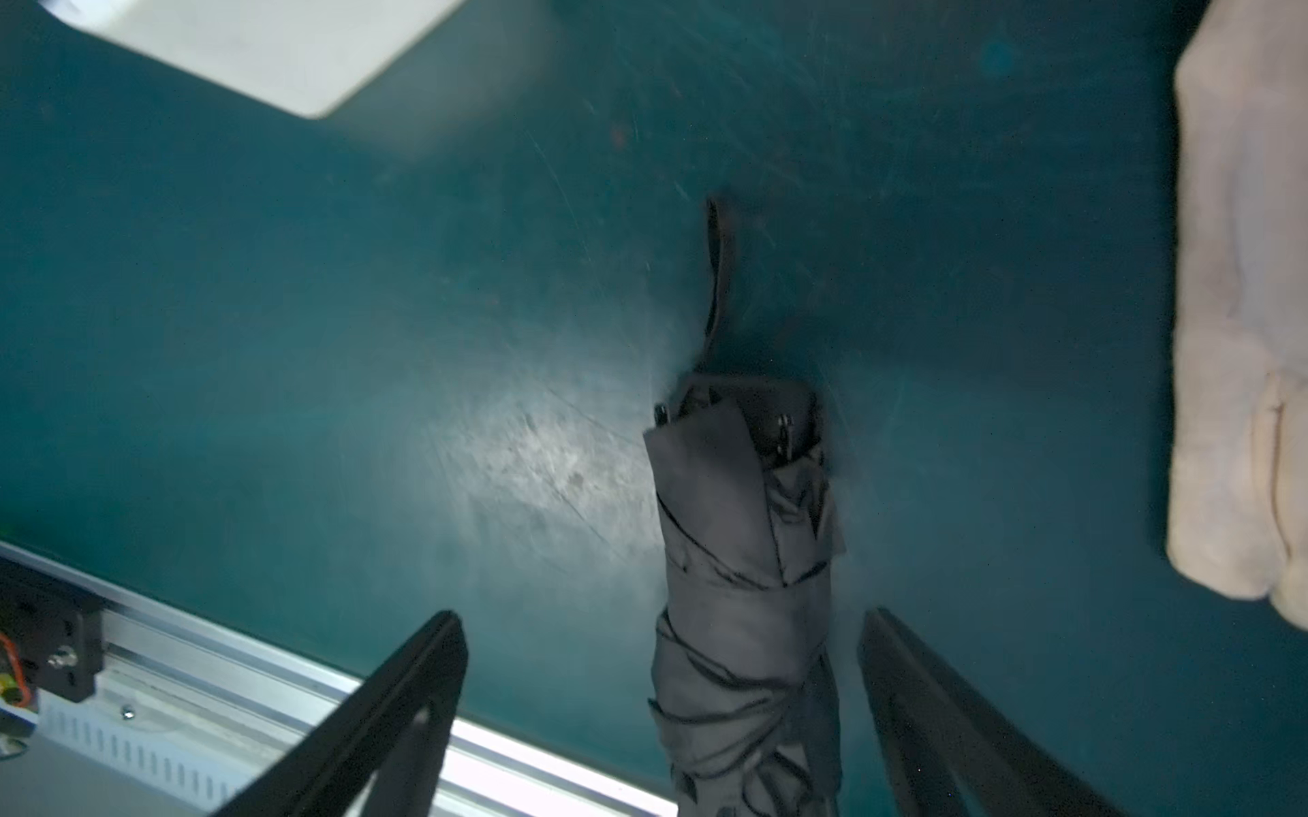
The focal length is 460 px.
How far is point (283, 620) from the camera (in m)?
0.27
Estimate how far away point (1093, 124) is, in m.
0.17
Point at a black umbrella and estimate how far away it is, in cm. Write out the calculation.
Pixel: (742, 552)
Opposite edges: (658, 510), (834, 506)
Size in pixels = sqrt((834 - 658)^2 + (510 - 506)^2) = 176 px
True size: about 6.1 cm
Distance = focal length * true size / size in pixels = 460 * 6.1 / 176 = 15.9 cm
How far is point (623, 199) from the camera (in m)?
0.20
